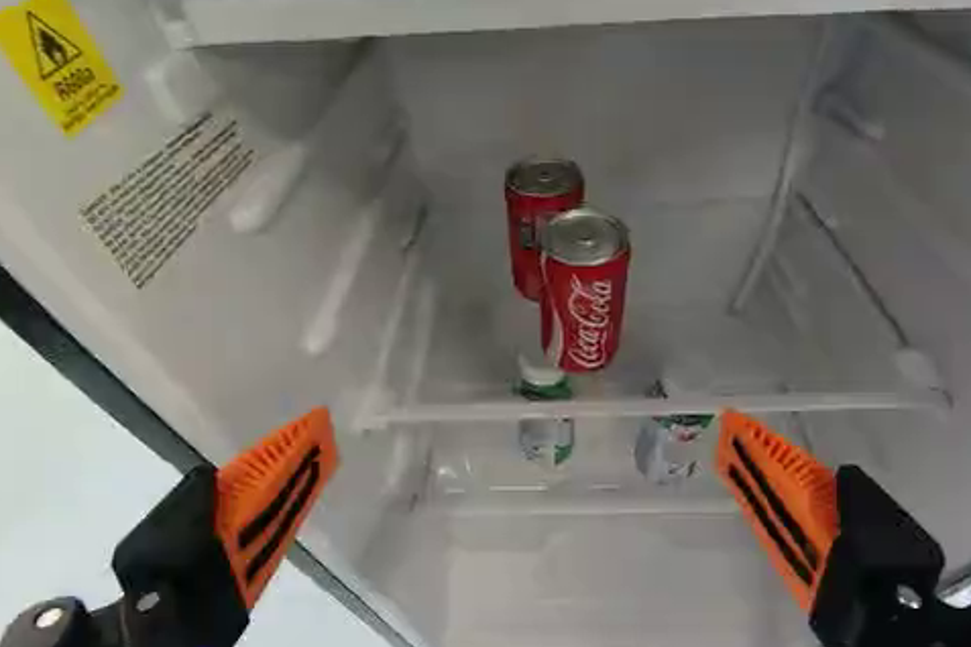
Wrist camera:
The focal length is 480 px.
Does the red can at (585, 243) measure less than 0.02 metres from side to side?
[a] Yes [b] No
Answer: b
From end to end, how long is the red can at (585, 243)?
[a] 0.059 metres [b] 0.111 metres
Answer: b
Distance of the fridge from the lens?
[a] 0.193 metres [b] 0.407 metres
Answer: a
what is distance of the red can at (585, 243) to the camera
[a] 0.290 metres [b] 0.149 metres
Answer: a
